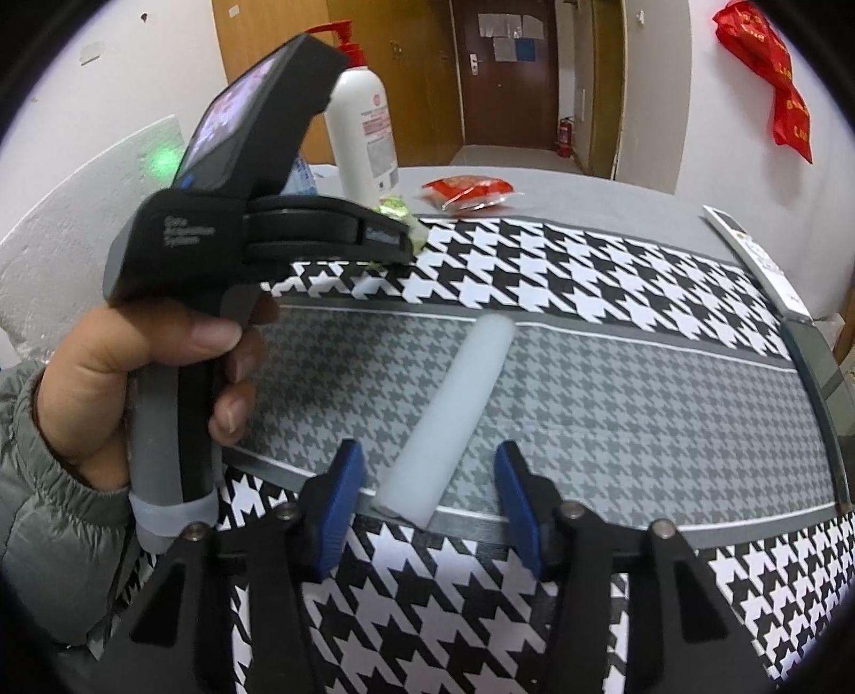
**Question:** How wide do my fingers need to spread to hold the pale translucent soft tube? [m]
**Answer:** I'd put it at 0.022 m.

